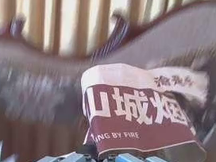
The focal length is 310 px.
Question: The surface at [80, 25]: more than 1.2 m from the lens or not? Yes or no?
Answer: Yes

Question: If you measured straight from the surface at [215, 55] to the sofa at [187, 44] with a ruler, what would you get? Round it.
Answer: 0.2 m

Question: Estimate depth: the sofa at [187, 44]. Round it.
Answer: 1.6 m

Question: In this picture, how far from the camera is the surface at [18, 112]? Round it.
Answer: 1.5 m

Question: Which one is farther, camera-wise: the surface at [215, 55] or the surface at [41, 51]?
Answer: The surface at [41, 51]

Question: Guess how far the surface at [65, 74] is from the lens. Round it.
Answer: 1.6 m

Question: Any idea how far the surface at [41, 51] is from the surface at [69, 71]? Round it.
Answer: 0.3 m

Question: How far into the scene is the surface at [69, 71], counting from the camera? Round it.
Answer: 1.6 m

